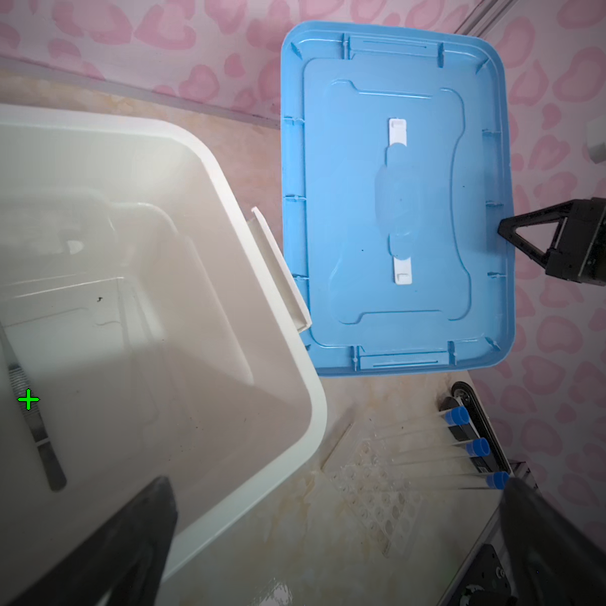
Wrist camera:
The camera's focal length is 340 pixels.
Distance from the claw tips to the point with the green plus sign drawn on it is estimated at 0.299 meters.
